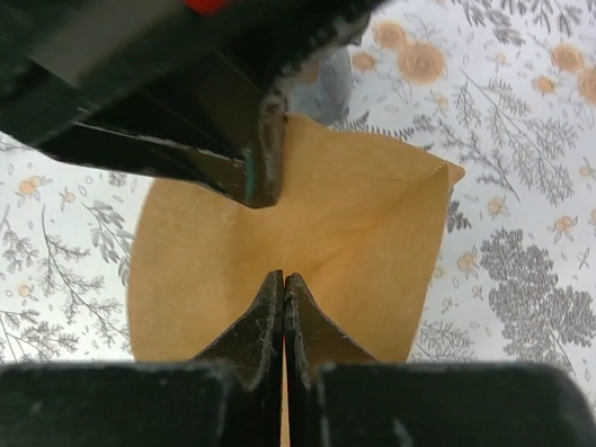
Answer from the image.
Q1. How far away does pixel (503, 60) sit from the point where this was shot? Tell me briefly.
A1. Looking through the camera, pixel (503, 60) is about 429 millimeters away.

Q2. How far into the scene is the filter @ (303, 213), counting from the camera? Tell me briefly.
A2. The filter @ (303, 213) has a depth from the camera of 155 millimeters.

Q3. distance from camera to pixel (477, 80)? Tell me briefly.
A3. From where the picture was taken, pixel (477, 80) is about 424 millimeters away.

Q4. How much greater is the camera distance to pixel (317, 133) than to pixel (321, 352)? Tell me briefly.
A4. From the viewpoint, pixel (317, 133) is farther than pixel (321, 352) by approximately 45 millimeters.

Q5. Roughly how far is the filter @ (303, 213) from pixel (532, 179) in the actual scene? Tell me briefly.
A5. As the crow flies, the filter @ (303, 213) to pixel (532, 179) is 328 millimeters.

